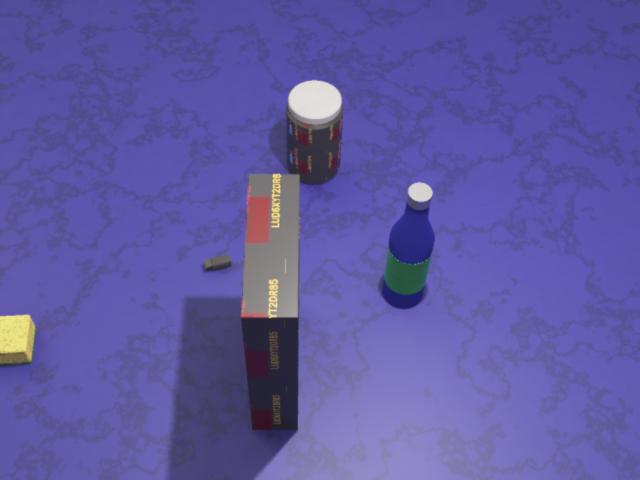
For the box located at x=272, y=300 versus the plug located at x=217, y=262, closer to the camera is the box.
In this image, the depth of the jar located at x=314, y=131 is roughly 1.30 m.
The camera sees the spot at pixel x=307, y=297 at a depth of 1.29 m.
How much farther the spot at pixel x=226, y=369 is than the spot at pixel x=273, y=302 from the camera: 0.27 m.
